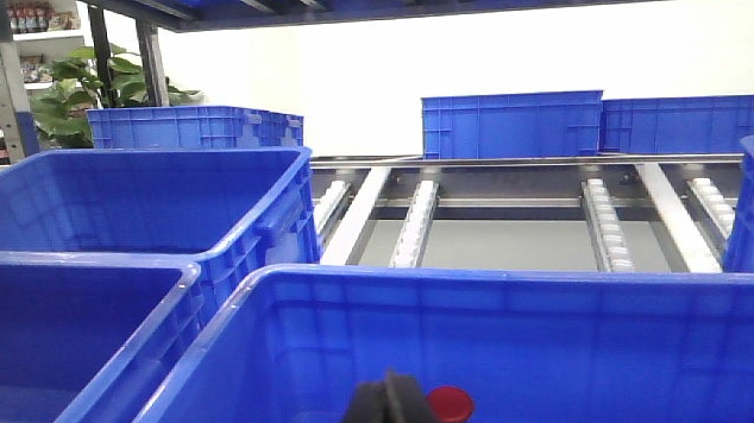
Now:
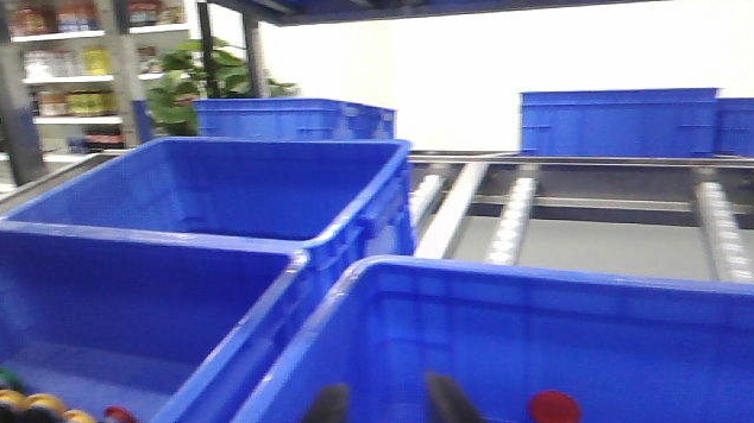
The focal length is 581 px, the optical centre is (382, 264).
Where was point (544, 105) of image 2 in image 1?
[443, 109]
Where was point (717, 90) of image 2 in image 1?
[601, 92]
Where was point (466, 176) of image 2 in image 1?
[371, 181]
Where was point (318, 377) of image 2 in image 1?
[210, 393]
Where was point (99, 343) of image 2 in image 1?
out of view
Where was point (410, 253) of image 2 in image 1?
[315, 260]
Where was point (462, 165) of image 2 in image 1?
[367, 170]
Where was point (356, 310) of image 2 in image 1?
[251, 322]
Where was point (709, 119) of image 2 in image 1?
[594, 119]
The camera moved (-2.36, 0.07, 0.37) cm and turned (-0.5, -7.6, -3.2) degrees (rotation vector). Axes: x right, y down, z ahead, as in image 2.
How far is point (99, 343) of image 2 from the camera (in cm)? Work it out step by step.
Same point in image 1: out of view, so can't triangulate
Depth ~ 68.8 cm
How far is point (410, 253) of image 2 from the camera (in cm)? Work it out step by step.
Same point in image 1: (315, 260)
Lens distortion: small
Corrected for the turn = (315, 260) rotated by (0.5, 7.6, 3.2) degrees = (393, 253)
Shift in x = 393 - 410 = -17 px
Pixels from centre = 393 - 382 = 11 px
Depth = (focal length * move right - pixels from centre * move ahead) / shift = (581 * (-2.36) - 11 * 0.37) / (-17) = (-1371.16 - 4.07) / (-17) = -1375.23 / (-17) = 80.9 cm
